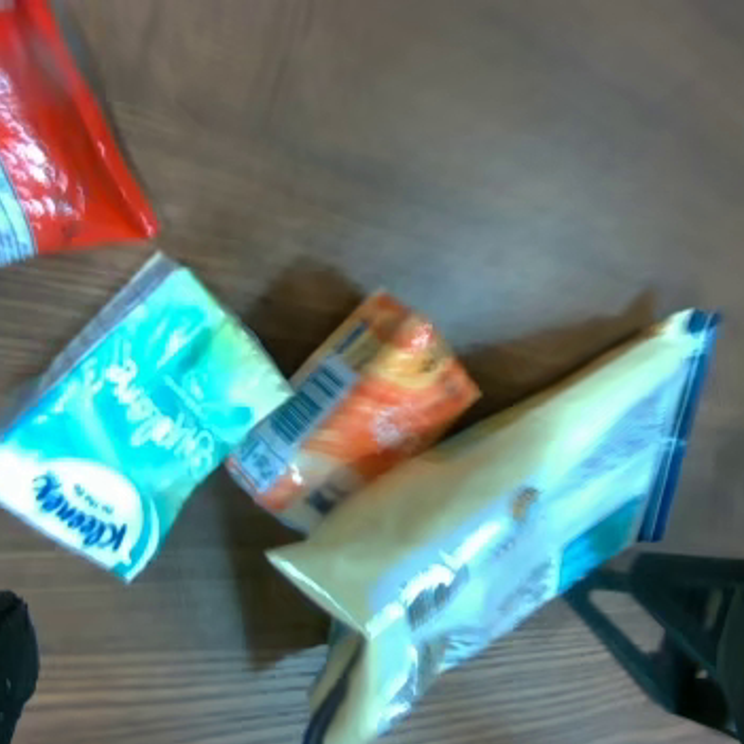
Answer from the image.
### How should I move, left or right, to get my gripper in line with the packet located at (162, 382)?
Left

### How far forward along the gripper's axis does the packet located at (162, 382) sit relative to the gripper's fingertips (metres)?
About 0.088 meters

